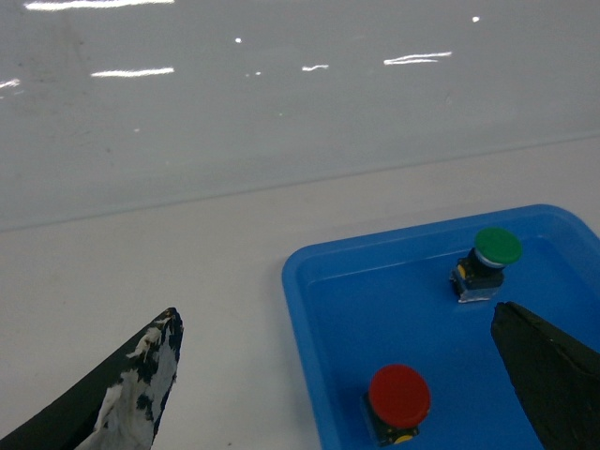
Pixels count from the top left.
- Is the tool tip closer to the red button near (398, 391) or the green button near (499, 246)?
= red button
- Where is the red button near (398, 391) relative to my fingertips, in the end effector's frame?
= 4.7 cm right, then 13.3 cm down, then 8.0 cm forward
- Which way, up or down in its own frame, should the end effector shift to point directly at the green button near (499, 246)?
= down
